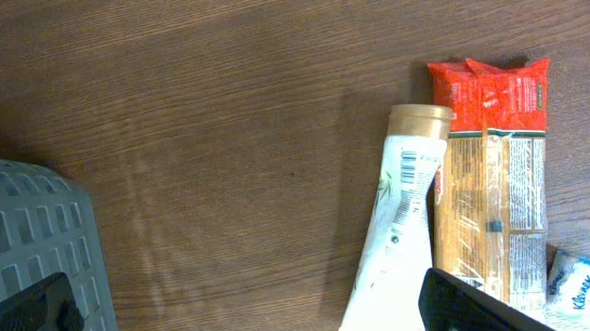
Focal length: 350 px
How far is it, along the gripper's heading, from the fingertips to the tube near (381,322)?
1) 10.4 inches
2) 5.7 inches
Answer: 2) 5.7 inches
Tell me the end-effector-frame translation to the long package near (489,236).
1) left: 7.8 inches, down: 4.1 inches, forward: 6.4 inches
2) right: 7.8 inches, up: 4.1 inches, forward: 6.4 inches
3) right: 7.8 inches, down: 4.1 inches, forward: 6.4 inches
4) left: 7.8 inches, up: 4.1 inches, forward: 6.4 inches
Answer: 3) right: 7.8 inches, down: 4.1 inches, forward: 6.4 inches
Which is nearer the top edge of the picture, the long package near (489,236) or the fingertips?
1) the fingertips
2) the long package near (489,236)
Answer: 2) the long package near (489,236)
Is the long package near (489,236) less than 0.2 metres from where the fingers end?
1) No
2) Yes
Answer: 1) No
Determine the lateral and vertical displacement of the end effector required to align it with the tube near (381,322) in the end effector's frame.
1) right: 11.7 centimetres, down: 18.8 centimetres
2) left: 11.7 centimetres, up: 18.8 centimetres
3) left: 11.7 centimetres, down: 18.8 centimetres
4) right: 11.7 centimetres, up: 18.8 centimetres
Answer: 1) right: 11.7 centimetres, down: 18.8 centimetres
